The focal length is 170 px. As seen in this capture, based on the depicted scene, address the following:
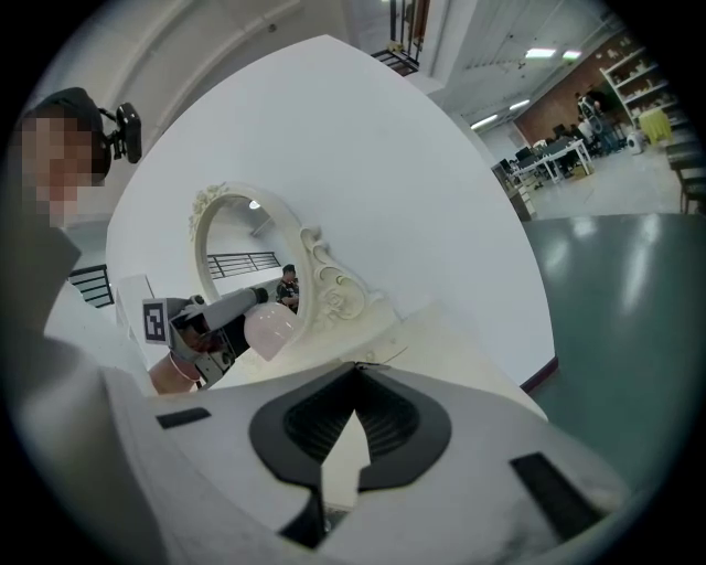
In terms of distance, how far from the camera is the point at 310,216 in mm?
481

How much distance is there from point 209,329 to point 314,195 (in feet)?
1.450

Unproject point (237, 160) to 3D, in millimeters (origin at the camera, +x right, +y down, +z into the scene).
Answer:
(-436, -440, 466)

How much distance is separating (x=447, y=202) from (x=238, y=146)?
2.531ft

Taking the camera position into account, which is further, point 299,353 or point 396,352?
point 299,353

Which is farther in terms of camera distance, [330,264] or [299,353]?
[299,353]

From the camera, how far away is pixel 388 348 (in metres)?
0.372

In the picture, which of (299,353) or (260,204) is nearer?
(260,204)

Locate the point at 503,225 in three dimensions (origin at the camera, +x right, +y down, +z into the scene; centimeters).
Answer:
(48.7, -17.2, 42.0)

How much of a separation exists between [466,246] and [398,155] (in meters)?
0.345

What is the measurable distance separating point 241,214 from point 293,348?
0.525m

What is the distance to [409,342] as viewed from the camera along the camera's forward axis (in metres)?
0.391

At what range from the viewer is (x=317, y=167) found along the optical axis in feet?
1.484

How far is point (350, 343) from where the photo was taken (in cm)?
40.7

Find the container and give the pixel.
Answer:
[271,328]

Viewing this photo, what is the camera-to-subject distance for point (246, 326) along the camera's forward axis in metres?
0.197

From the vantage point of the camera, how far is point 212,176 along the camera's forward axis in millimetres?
484

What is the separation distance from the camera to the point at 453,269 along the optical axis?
0.464 meters
